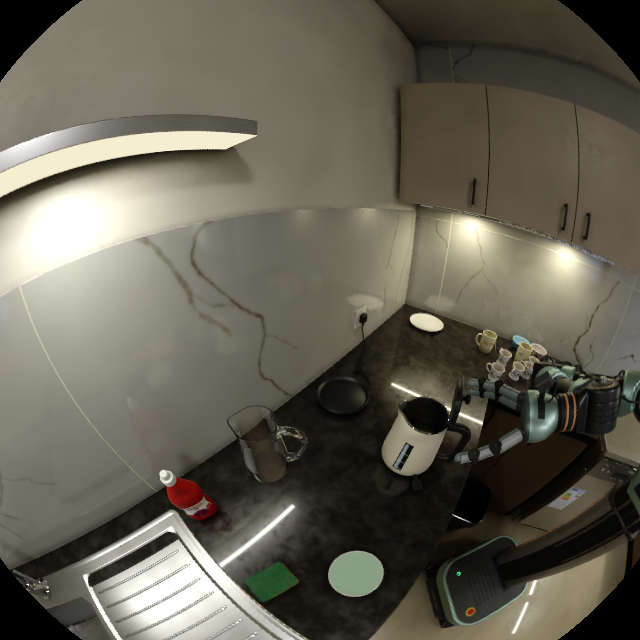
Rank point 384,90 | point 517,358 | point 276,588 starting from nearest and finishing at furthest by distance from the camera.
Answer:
point 276,588 < point 384,90 < point 517,358

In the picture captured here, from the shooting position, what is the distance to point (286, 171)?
499 millimetres

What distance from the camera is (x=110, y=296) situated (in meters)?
0.291

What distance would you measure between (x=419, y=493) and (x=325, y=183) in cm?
89.2

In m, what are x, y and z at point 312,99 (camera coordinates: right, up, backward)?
(-0.020, 0.591, -0.453)

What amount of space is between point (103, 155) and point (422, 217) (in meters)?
1.411

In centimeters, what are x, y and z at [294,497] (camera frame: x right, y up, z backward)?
(-6.4, -44.7, -48.9)

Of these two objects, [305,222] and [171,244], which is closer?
[171,244]

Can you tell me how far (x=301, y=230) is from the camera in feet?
1.962

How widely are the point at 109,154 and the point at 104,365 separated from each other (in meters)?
0.351

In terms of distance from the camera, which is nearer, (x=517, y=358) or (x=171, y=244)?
(x=171, y=244)

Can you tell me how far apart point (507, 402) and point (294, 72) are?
85.4 centimetres

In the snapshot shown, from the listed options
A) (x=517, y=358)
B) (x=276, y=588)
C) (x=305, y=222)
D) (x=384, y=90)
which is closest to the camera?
(x=276, y=588)

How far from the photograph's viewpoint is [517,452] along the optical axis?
28.75 inches

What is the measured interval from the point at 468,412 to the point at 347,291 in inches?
25.14

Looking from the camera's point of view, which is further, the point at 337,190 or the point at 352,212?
the point at 352,212

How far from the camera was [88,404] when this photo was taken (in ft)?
0.921

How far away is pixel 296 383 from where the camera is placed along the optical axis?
0.805 metres

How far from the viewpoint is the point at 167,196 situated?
12.65 inches

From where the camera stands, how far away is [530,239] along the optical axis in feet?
2.784

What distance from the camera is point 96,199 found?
0.732 feet

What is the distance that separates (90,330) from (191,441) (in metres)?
0.383

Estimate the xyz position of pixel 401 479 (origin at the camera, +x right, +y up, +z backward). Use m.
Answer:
(0.220, -0.430, -0.524)
